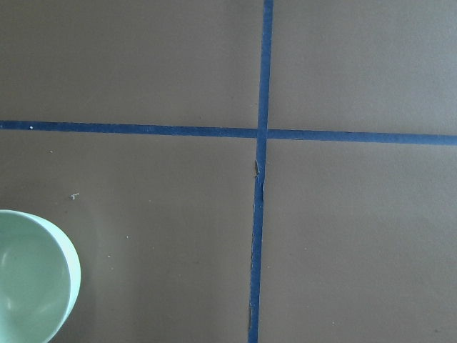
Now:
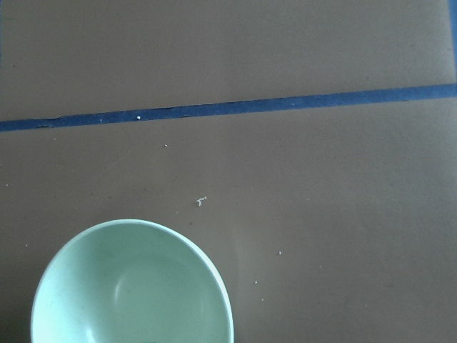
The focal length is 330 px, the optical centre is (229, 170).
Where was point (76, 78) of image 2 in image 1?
out of view
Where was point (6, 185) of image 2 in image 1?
out of view
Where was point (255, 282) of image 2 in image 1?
[108, 256]
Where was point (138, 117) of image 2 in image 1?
[31, 127]
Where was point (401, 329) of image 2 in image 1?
[201, 291]
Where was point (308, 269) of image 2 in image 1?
[145, 248]
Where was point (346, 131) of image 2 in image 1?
[181, 154]
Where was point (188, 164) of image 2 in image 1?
[66, 167]
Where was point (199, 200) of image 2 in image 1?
[73, 195]
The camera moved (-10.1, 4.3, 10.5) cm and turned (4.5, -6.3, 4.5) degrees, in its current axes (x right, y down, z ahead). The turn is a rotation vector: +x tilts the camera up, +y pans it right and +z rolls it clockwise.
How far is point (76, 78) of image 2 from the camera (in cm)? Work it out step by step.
Same point in image 1: out of view, so can't triangulate
Estimated depth: about 29.5 cm
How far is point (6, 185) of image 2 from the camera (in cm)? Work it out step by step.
Same point in image 1: out of view, so can't triangulate
Estimated depth: about 29.7 cm
